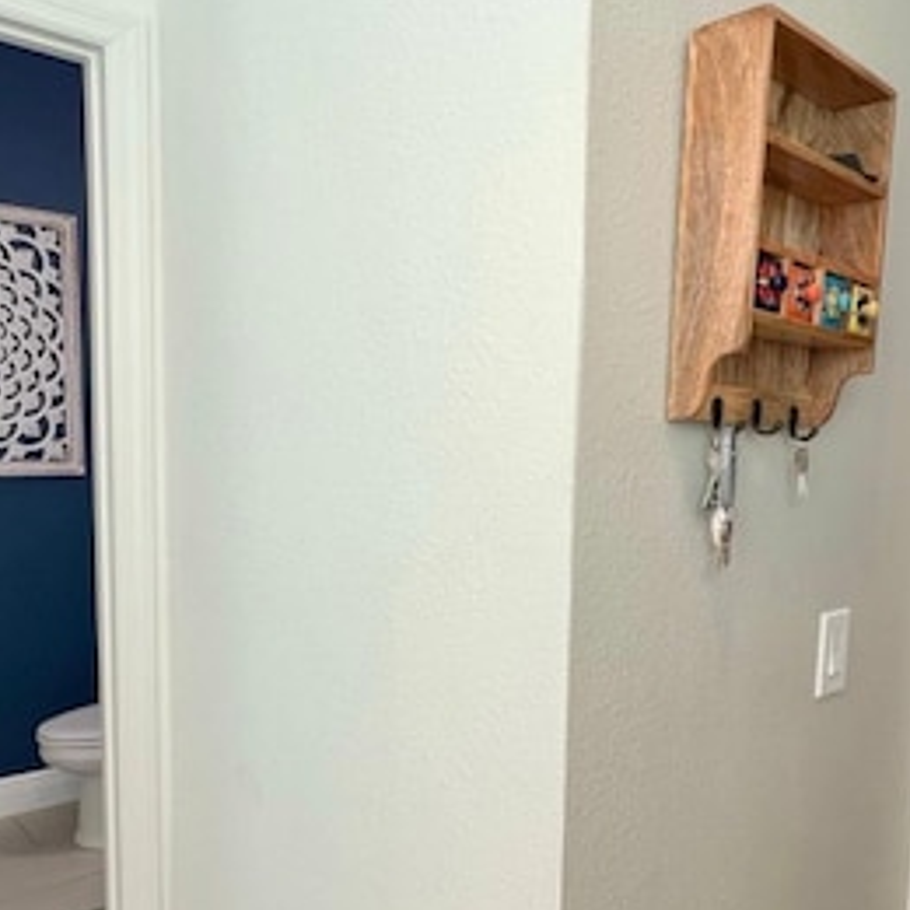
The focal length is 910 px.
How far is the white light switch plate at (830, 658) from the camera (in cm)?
127.4
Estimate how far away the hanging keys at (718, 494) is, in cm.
102.9
